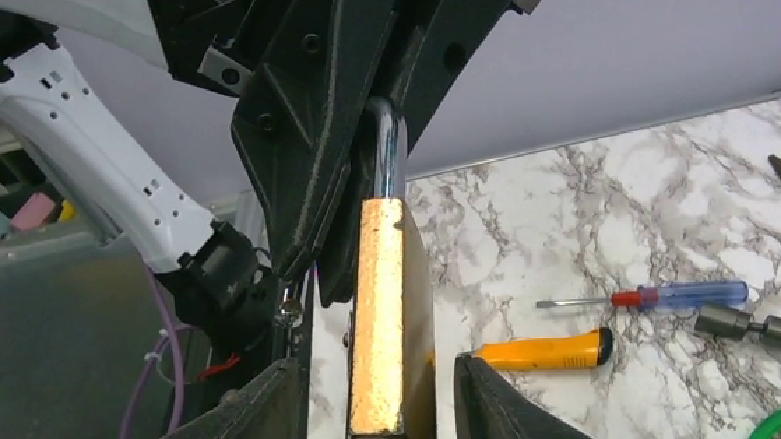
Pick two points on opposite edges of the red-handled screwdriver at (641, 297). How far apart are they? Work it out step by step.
Real size ≈ 19.2 cm
Edge pixels: (537, 303), (747, 291)
Size in the image = sqrt((747 - 537)^2 + (303 - 291)^2) = 210 px
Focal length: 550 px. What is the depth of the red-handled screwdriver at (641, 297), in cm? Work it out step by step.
Depth = focal length * real size / size in the image = 550 * 19.2 / 210 = 50.3 cm
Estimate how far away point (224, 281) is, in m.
0.52
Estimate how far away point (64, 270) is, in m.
0.79
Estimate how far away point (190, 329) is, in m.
0.65
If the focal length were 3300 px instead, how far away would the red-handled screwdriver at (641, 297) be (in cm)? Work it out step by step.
Depth = focal length * real size / size in the image = 3300 * 19.2 / 210 = 301.7 cm
